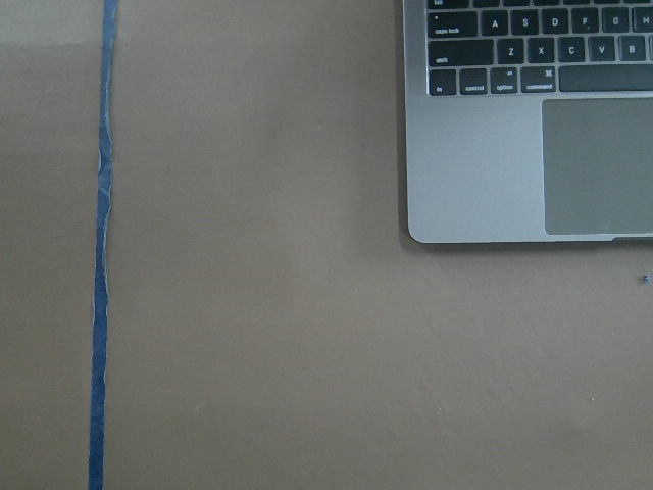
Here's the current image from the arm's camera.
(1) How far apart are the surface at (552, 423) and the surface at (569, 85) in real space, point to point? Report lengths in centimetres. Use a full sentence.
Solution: A string stretched from the surface at (552, 423) to the surface at (569, 85) would measure 21.5 centimetres.
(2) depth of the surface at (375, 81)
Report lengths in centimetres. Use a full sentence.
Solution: The z-distance from the camera to the surface at (375, 81) is 31.2 centimetres.
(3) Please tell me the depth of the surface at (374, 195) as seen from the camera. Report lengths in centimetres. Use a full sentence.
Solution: The distance between the lens and the surface at (374, 195) is 31.0 centimetres.
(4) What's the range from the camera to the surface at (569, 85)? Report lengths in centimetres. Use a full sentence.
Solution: From the viewpoint of this photo, the surface at (569, 85) is 30.0 centimetres away.
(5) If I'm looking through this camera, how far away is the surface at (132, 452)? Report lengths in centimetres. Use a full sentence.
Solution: The distance between the lens and the surface at (132, 452) is 31.0 centimetres.
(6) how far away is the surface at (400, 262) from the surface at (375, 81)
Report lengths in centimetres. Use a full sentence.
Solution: The vector from the surface at (375, 81) to the surface at (400, 262) has a length of 12.0 centimetres.
